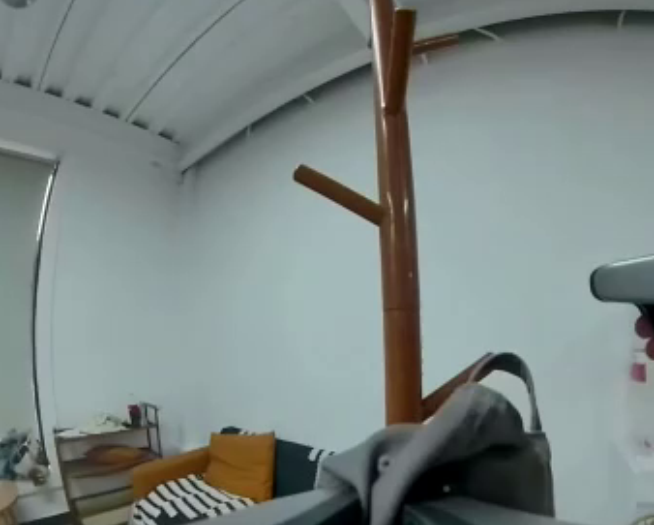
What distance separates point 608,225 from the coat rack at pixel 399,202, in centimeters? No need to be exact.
111 centimeters
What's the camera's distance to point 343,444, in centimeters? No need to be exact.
118 centimeters
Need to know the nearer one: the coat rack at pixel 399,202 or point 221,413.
the coat rack at pixel 399,202
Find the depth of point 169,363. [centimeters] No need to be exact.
202 centimeters
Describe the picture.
A wooden coat rack with a gray bag on it stands in a white-walled room, with a sofa, cushions and a small shelf in the background.
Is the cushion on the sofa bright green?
No, it's orange-brown.
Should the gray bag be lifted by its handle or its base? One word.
Handle
